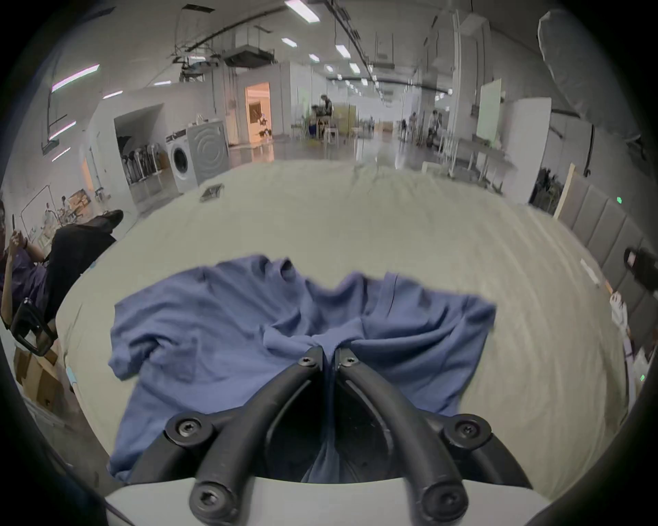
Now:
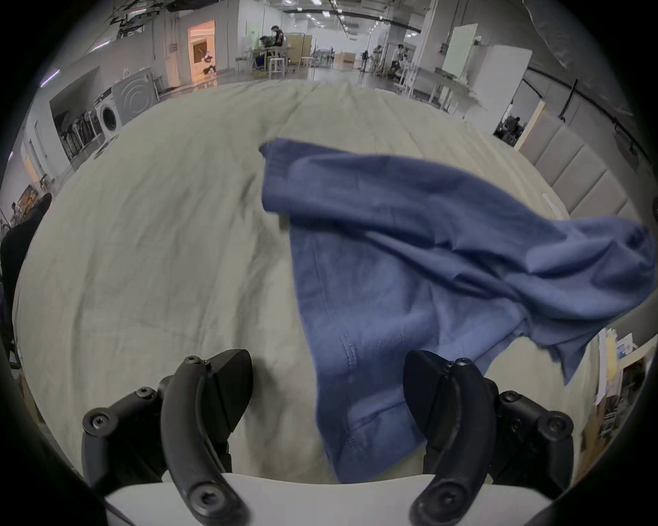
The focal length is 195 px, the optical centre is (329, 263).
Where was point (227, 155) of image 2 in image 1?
[427, 266]
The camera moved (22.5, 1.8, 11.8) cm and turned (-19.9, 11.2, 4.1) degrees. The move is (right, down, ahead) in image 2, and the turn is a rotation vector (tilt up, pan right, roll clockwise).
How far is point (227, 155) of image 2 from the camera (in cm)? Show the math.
Match in image 1: (427, 266)
Lens distortion: too large to triangulate
Depth by eye ≈ 19.2 cm
